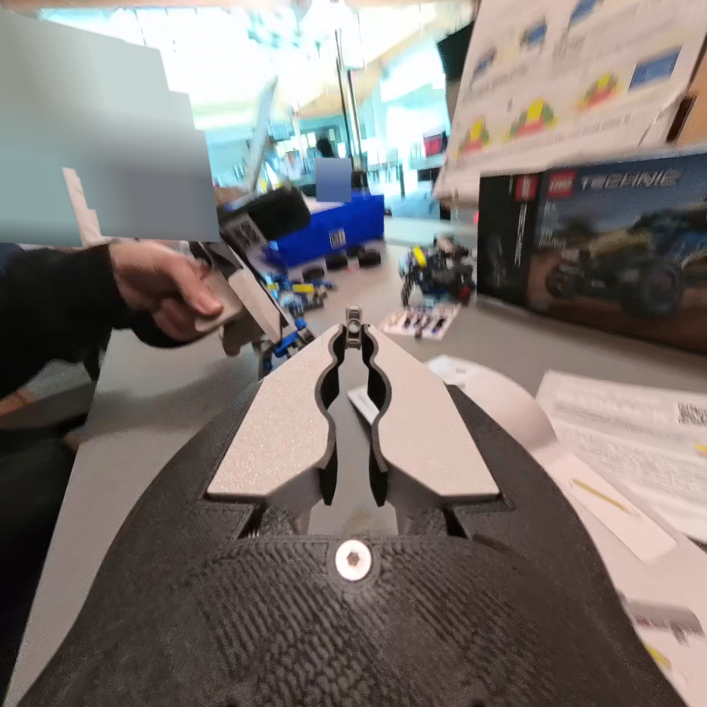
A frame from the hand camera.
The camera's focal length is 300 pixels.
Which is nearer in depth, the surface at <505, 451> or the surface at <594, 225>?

The closer one is the surface at <505, 451>.

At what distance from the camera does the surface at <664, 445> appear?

Estimated at 17cm.

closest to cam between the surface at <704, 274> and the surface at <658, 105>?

The surface at <704, 274> sits closer.

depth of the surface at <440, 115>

Its depth is about 459cm.

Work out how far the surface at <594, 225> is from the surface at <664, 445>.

Roughly 18cm.

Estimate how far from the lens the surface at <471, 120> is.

Somewhere near 44cm.

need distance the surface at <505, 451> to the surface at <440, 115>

Best guess: 600cm.

